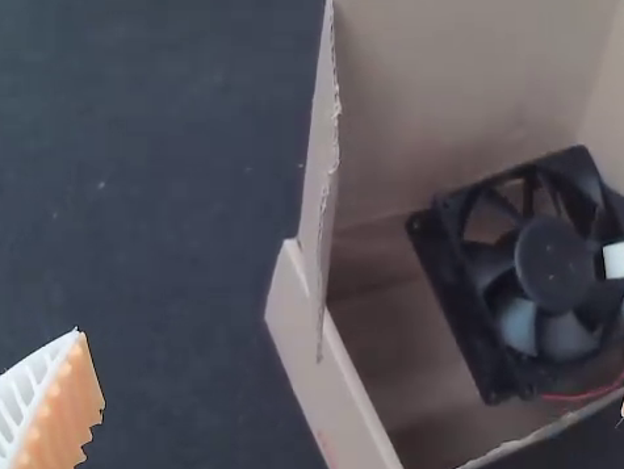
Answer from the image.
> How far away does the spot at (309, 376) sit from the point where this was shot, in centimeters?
35.7 centimeters
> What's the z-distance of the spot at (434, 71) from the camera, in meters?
0.295 meters
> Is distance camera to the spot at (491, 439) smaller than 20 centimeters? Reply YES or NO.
NO
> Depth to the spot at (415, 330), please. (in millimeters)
422 millimeters
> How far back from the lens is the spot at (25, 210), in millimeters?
414 millimeters
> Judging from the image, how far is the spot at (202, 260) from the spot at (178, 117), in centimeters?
10.9 centimeters
